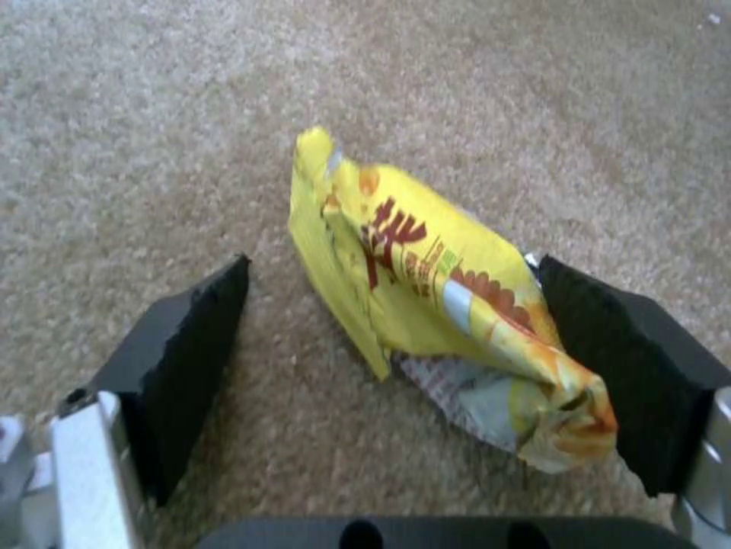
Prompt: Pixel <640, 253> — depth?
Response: 163 mm

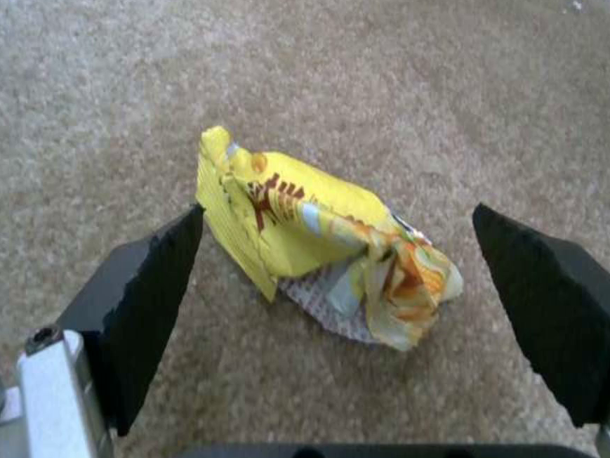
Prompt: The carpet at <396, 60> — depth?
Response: 242 mm

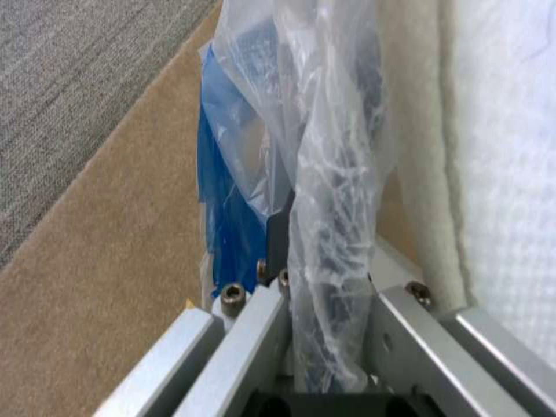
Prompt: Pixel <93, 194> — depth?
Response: 460 mm

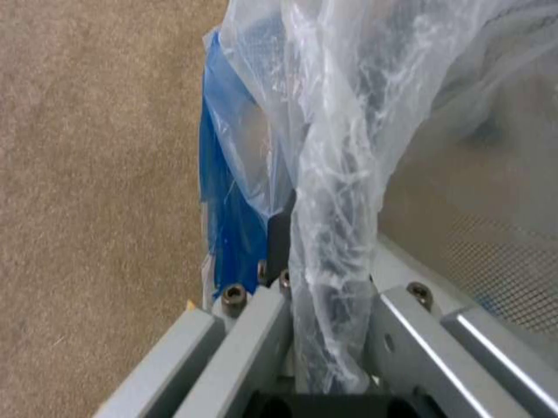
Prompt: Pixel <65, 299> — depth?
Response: 349 mm

